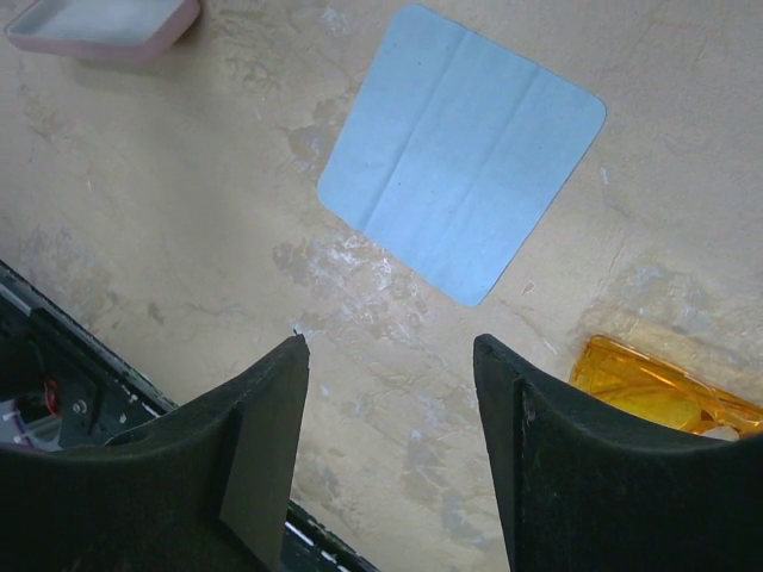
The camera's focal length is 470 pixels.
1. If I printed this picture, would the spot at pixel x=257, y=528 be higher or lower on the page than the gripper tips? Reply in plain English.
In the picture, the spot at pixel x=257, y=528 appears lower than the gripper tips.
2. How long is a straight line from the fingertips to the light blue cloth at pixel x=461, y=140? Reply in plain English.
It's 17.0 centimeters.
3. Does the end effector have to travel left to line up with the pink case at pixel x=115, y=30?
Yes.
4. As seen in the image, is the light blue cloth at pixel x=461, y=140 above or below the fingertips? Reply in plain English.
The light blue cloth at pixel x=461, y=140 appears above the fingertips in the image.
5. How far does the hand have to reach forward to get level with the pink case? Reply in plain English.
About 32.3 centimeters, forward only.
